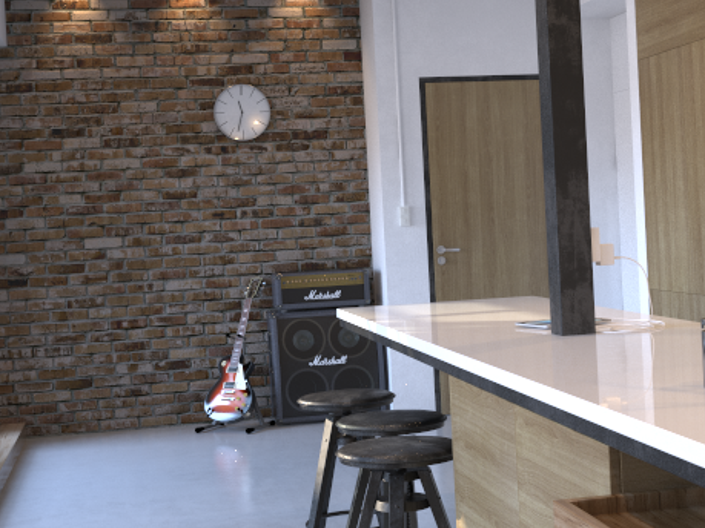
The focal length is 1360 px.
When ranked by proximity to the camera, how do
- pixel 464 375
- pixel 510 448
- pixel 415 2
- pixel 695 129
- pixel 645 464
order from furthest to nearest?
1. pixel 415 2
2. pixel 695 129
3. pixel 464 375
4. pixel 510 448
5. pixel 645 464

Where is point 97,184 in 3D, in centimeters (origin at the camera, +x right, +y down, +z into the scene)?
(-159, -50, 865)

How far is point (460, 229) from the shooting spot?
855 cm

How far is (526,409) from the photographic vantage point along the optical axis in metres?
2.89

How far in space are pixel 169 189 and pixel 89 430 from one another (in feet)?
5.24

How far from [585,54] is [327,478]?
463cm

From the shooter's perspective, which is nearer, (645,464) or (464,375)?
(645,464)

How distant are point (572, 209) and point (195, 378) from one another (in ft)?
17.6

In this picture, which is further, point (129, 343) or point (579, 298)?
point (129, 343)

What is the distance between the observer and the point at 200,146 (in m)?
8.75

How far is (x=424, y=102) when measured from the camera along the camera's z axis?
8.51 m

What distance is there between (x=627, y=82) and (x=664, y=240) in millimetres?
2119

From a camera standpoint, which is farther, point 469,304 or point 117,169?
point 117,169

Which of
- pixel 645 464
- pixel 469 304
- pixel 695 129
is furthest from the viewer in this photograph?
pixel 695 129

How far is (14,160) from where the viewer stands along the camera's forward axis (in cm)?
857

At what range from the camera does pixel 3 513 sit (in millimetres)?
6336

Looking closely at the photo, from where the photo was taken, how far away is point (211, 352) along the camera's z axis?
879 cm

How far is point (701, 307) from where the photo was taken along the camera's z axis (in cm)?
621

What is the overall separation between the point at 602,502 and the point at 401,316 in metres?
2.46

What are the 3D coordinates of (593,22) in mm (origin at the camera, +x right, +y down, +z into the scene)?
(1552, -1557, 8671)

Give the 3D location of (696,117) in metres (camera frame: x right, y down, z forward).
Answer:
(1.57, -0.67, 6.13)

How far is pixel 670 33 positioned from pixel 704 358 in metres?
4.13

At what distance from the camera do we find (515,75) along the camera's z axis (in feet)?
28.2
